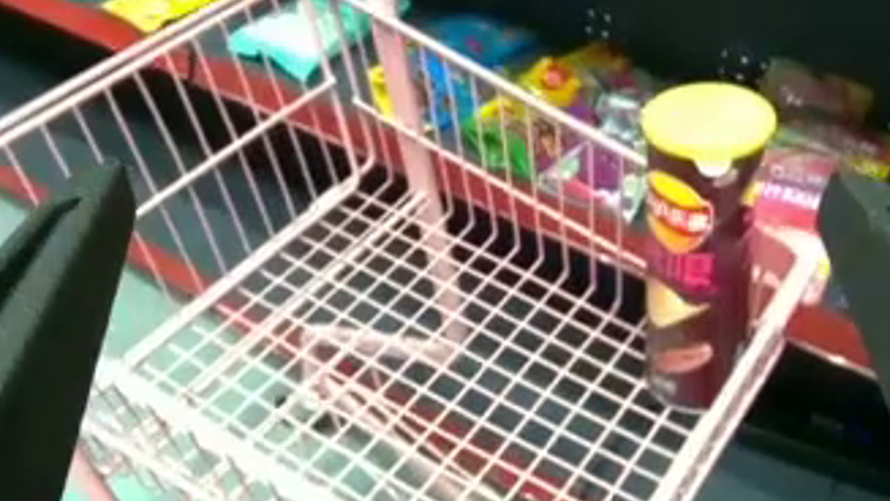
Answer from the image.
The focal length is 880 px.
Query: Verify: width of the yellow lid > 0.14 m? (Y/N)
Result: N.
